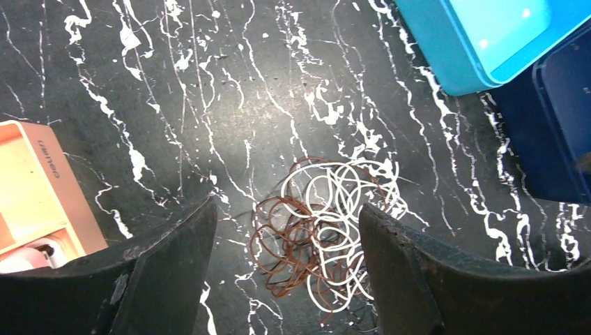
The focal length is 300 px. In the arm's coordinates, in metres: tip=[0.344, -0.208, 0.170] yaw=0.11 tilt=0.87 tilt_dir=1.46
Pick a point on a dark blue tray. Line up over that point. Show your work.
Dark blue tray: at (544, 100)
Going straight down, the gripper lands at: (247, 183)
Gap right in the picture: about 0.297 m
Gap up in the picture: about 0.085 m
Picture right, in the arm's axes = (cos(yaw), sin(yaw)) = (cos(0.11), sin(0.11)) = (0.994, 0.110)
Picture up, in the arm's axes = (-sin(yaw), cos(yaw)) = (-0.110, 0.994)
Move = gap right * picture right + gap up * picture up = 0.297 * (0.994, 0.110) + 0.085 * (-0.110, 0.994) = (0.286, 0.117) m
New position = tip + move = (0.344, -0.208) + (0.286, 0.117) = (0.630, -0.091) m
Length of the move = sqrt(0.286^2 + 0.117^2) = 0.309 m
Already lined up (within 0.02 m)? 0.309 >= 0.02, so no
